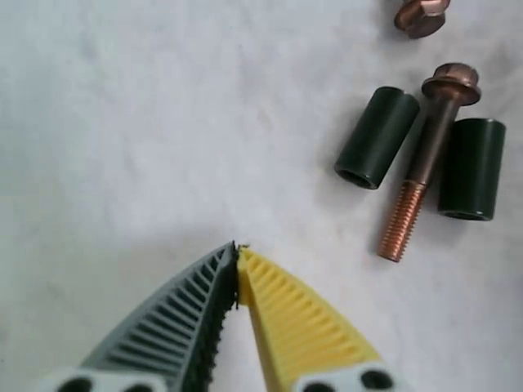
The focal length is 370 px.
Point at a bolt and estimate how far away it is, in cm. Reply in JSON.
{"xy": [420, 18], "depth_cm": 14.0}
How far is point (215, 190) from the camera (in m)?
0.15
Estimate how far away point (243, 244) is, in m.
0.14
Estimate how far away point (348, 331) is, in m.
0.09
